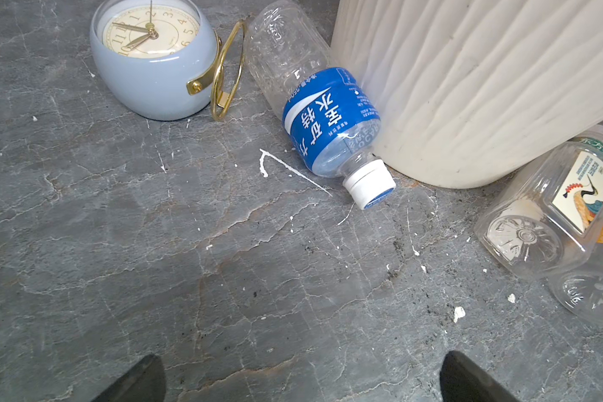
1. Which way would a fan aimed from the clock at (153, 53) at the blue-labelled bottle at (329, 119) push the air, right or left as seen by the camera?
Right.
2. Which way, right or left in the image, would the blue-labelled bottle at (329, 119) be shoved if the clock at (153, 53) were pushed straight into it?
Right.
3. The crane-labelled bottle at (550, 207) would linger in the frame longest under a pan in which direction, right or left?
Right.
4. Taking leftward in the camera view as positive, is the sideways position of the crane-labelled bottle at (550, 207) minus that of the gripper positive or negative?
Negative.
